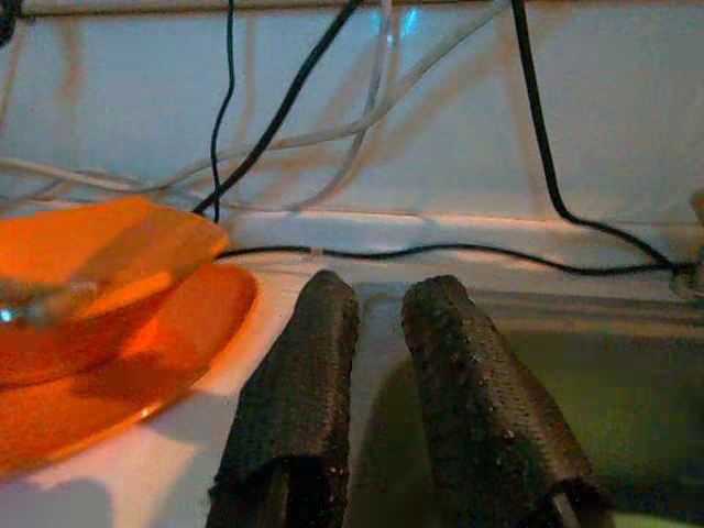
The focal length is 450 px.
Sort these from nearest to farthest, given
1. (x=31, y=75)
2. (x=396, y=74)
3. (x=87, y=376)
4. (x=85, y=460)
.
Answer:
(x=85, y=460) → (x=87, y=376) → (x=396, y=74) → (x=31, y=75)

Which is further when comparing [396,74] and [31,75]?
[31,75]

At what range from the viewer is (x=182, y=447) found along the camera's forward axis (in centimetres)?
18.6

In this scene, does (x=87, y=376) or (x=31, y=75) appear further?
(x=31, y=75)

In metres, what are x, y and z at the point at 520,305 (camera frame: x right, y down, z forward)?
(0.119, 0.032, 0.309)

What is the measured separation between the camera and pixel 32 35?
13.98 inches

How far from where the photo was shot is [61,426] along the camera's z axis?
18.8 cm

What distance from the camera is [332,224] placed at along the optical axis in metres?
0.383

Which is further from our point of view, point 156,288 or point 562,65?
point 562,65

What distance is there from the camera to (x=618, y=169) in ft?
1.071

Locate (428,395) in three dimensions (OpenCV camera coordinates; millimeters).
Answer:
(14, 25, 80)

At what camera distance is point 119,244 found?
289 mm

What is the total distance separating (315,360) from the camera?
0.069m

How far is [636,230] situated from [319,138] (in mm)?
253

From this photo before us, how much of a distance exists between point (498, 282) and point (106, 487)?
276mm

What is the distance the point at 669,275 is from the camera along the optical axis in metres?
0.336

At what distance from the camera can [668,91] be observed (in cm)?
30.1

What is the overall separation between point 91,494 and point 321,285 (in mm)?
140

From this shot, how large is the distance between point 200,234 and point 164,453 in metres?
0.131

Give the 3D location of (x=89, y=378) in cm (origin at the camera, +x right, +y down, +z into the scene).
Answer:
(-13.2, 6.0, 22.0)

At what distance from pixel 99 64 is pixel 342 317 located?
37.8 centimetres

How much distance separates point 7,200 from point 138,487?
1.232ft

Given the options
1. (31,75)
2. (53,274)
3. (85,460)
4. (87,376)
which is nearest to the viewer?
(85,460)
